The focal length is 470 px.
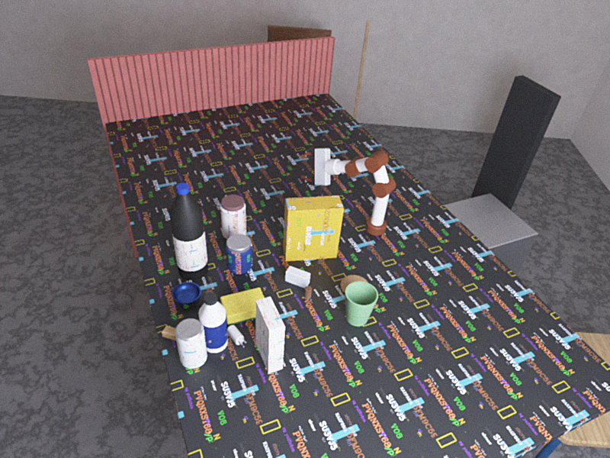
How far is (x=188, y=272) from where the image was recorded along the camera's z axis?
4.496 feet

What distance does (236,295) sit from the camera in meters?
1.309

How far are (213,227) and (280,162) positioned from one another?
0.463 m

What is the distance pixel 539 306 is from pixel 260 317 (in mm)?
854

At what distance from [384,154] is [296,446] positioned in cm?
87.2

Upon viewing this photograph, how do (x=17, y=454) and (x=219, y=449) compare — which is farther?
(x=17, y=454)

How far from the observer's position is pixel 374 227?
5.175 ft

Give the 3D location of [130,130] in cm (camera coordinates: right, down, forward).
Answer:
(-74.7, -42.0, 201.5)

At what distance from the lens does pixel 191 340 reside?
1.094m

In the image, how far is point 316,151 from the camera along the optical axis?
1.638 meters

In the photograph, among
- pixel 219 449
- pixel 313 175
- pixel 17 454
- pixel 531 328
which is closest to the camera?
pixel 219 449

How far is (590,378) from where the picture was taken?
4.014ft

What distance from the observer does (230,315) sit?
1.254 m

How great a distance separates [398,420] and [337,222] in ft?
1.871

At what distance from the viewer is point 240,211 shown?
1.464 m

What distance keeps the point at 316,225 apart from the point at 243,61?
1.097m

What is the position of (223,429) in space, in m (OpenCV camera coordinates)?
(-0.183, 0.452, 1.060)

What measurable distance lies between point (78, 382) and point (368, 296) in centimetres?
142.2

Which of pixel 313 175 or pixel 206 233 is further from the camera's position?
pixel 313 175

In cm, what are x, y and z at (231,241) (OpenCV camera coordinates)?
(-21.6, 3.7, 137.8)

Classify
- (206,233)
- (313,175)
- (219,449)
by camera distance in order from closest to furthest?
(219,449) → (206,233) → (313,175)

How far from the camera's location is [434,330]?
1310 mm
